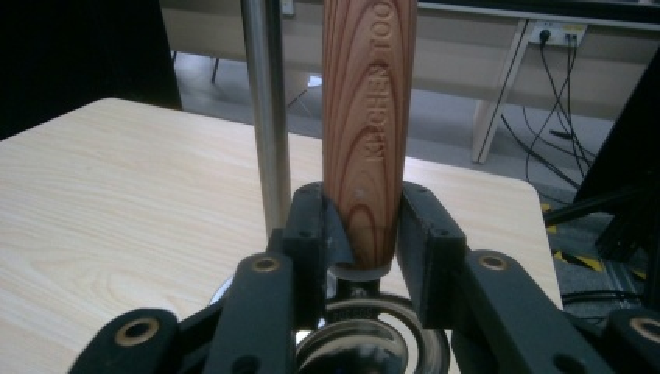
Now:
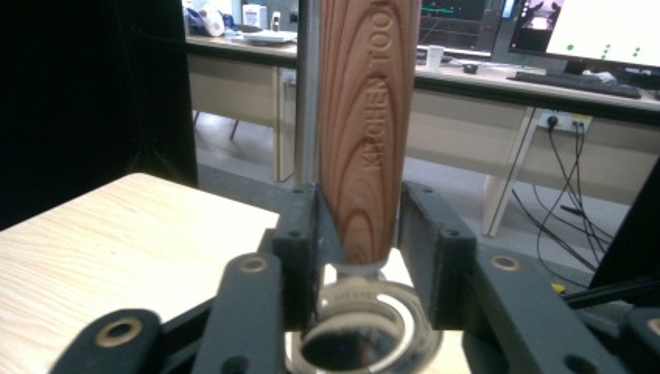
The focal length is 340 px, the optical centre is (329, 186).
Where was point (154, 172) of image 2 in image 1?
hidden
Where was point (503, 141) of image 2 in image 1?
[493, 61]
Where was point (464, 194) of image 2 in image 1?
[454, 123]
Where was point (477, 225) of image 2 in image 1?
[466, 153]
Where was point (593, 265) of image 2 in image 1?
[578, 184]
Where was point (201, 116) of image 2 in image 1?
[180, 57]
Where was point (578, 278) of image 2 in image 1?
[564, 197]
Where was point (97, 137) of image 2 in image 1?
[66, 78]
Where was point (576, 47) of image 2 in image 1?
out of view
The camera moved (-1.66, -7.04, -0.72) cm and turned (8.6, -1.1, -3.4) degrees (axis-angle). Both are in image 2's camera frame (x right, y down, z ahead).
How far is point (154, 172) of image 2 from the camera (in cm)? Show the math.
Match in image 1: hidden, so can't triangulate
Depth by eye ≈ 144.8 cm
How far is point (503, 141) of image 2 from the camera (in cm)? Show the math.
Match in image 1: (493, 61)
Lens distortion: small
With the camera's turn undone = (493, 61) rotated by (-8.6, 1.1, 3.4) degrees = (500, 125)
Disparity in y = 125 - 141 = -16 px
Pixels from centre = 125 - 186 = -61 px
Depth = (focal length * move down - pixels from centre * move ahead) / disparity = (340 * (-7.04) - (-61) * (-0.72)) / (-16) = (-2393.6 - 43.92) / (-16) = -2437.52 / (-16) = 152.3 cm
